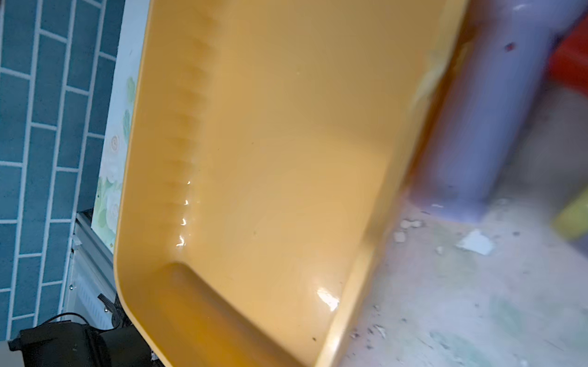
camera-to-point 31,313 minus camera-to-point 183,51?
By about 231 millimeters.
Camera distance of point 168,358?
It's 227 millimeters away.
What is the distance between the camera and point 325,278?
Somewhere near 240 millimeters.
